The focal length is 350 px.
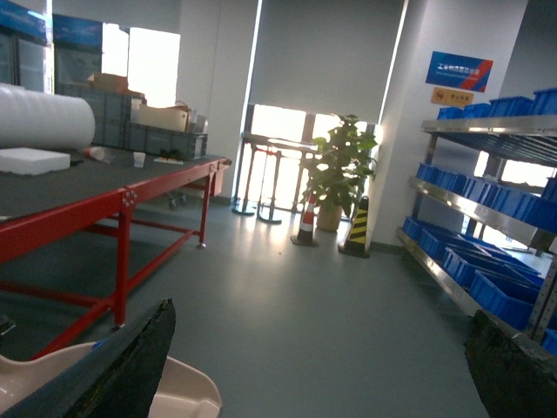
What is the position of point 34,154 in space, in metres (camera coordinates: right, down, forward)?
(-1.279, -0.316, 1.777)

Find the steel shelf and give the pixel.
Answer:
(444, 274)

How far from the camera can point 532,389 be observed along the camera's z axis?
0.241 feet

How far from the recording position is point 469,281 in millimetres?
2445

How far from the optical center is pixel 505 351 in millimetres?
80

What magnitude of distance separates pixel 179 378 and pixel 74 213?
4.001ft

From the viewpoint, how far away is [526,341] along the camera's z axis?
81 mm

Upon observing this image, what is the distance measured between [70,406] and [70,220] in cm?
149.8

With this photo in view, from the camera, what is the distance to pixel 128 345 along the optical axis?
77 millimetres

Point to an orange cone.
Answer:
(306, 222)

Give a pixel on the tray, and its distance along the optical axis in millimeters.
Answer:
[188, 393], 378 millimeters

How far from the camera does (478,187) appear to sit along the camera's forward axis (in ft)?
8.127

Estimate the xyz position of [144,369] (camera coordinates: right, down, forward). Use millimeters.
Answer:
(-33, 36, 82)

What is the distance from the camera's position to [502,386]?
8.1 centimetres

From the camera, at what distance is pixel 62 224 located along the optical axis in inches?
50.87

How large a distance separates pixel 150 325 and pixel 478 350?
8.3 cm
